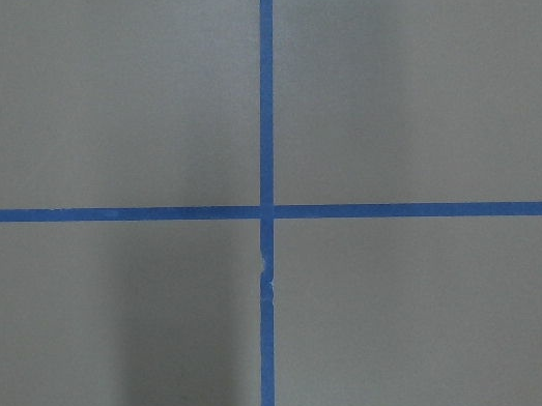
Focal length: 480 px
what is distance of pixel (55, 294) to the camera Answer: about 14.3 inches
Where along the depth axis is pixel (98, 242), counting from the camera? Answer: about 14.4 inches
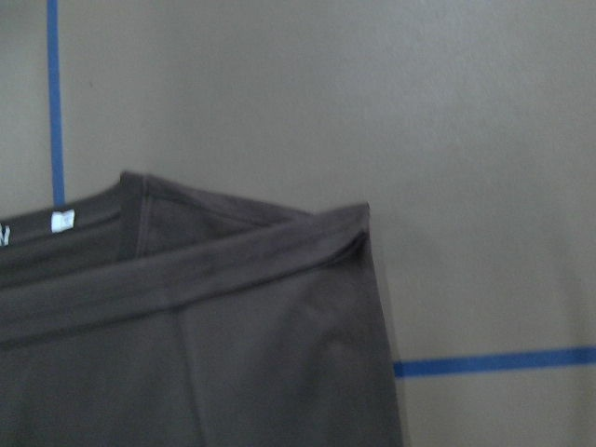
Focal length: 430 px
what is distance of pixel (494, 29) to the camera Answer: about 10.3 inches
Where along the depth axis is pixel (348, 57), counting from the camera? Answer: about 11.0 inches
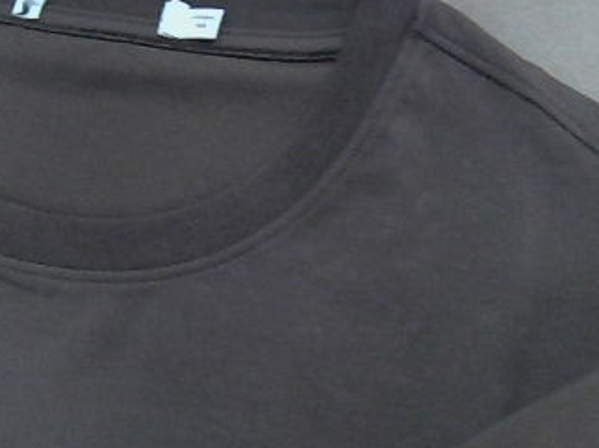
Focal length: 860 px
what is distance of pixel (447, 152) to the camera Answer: about 10.2 inches
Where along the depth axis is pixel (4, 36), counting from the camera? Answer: about 10.7 inches
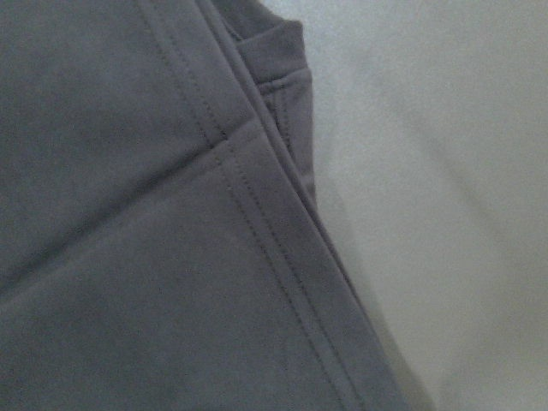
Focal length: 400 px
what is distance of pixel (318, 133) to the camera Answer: about 5.8 inches
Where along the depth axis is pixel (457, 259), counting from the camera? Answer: about 5.7 inches
